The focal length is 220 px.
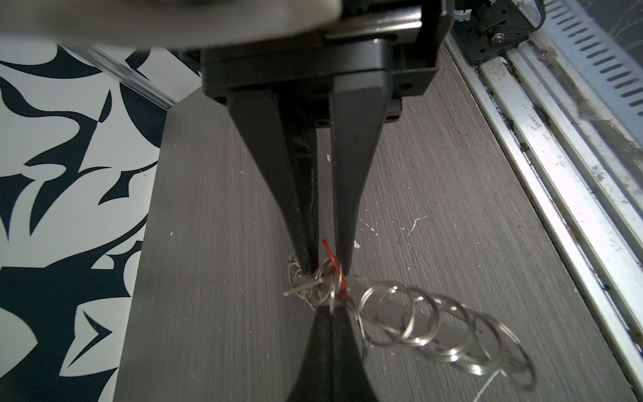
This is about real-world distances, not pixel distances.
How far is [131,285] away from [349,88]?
0.673 m

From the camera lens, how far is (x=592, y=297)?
0.626 feet

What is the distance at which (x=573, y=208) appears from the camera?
0.698ft

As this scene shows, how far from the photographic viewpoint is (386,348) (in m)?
0.246

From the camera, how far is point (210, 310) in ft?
1.219

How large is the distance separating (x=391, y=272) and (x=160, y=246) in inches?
19.55

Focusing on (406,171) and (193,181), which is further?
(193,181)

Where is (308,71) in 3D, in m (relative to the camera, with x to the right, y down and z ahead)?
(-0.007, -0.040, 0.079)

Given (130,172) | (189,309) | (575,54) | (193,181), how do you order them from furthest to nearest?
(130,172) > (193,181) > (189,309) > (575,54)

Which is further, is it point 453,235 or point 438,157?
point 438,157

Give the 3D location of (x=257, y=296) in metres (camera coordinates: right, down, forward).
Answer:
(-0.109, 0.148, 0.339)

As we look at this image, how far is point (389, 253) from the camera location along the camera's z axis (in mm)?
274

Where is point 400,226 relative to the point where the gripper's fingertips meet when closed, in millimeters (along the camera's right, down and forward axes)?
(88, -11, 185)

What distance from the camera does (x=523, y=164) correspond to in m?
0.242

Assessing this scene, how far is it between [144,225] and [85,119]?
0.266 meters

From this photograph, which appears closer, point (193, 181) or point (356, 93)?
point (356, 93)

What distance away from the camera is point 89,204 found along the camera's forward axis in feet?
1.621

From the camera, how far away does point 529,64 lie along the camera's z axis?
0.267 m

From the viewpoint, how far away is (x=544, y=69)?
25.7 centimetres

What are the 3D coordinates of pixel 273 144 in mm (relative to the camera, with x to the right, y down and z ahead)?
(-22, -17, 87)

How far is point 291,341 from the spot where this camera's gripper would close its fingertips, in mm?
246

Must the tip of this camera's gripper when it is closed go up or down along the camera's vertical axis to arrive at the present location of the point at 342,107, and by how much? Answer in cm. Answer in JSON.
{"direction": "up", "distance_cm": 7.9}

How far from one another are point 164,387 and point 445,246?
18.89 inches

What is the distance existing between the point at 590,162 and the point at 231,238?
0.476m

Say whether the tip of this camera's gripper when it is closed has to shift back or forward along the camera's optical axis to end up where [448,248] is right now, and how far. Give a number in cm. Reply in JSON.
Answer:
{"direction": "forward", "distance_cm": 15.5}

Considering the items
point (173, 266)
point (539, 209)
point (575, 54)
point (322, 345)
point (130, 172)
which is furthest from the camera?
point (130, 172)
